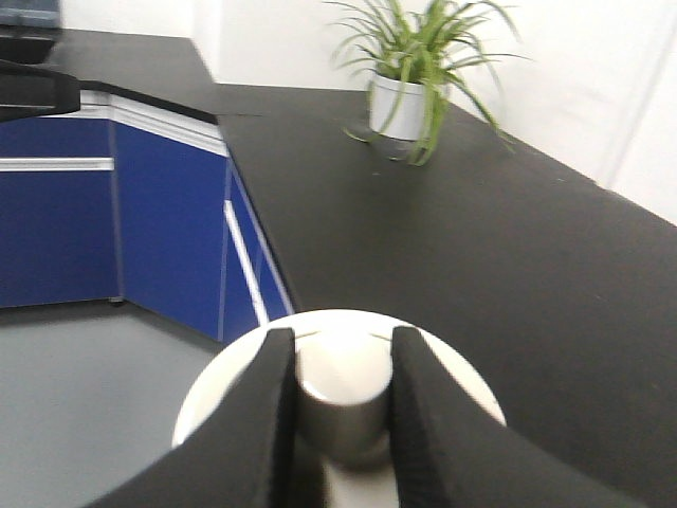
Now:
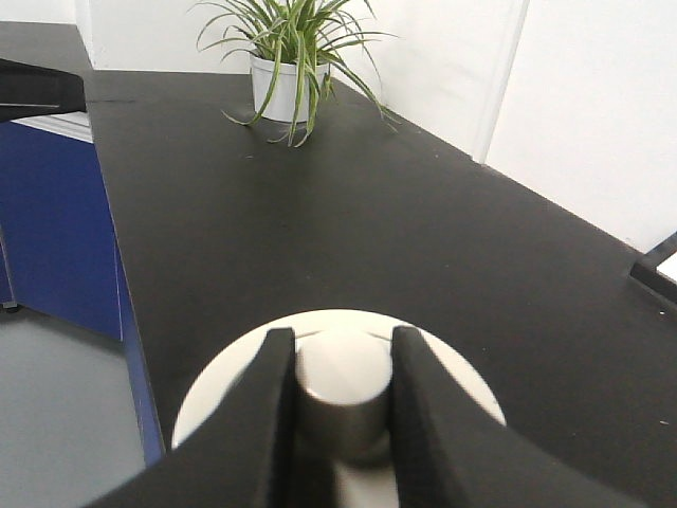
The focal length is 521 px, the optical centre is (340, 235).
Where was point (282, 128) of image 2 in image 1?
[401, 146]
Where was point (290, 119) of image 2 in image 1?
[410, 137]
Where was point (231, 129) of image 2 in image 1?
[351, 145]
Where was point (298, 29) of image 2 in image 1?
[428, 49]
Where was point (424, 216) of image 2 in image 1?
[564, 243]
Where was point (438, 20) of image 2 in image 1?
[565, 43]
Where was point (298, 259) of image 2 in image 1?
[448, 281]
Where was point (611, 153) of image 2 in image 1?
out of view
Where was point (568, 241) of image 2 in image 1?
out of view
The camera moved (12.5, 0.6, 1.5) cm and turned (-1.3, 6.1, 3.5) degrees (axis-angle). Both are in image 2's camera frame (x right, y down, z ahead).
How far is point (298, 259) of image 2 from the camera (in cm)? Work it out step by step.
In image 1: (448, 281)
Lens distortion: small
Corrected for the turn = (448, 281) rotated by (1.3, -6.1, -3.5) degrees = (393, 264)
Shift in x = 393 − 298 = 95 px
Pixels from centre = 393 − 340 = 53 px
Depth = (focal length × move right − pixels from centre × move ahead) / shift = (521 × 12.5 − 53 × 1.5) / 95 = (6512.5 − 79.5) / 95 = 6433 / 95 = 67.7 cm
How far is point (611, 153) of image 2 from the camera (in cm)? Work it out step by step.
In image 1: out of view, so can't triangulate
Estimated depth ≈ 86.1 cm
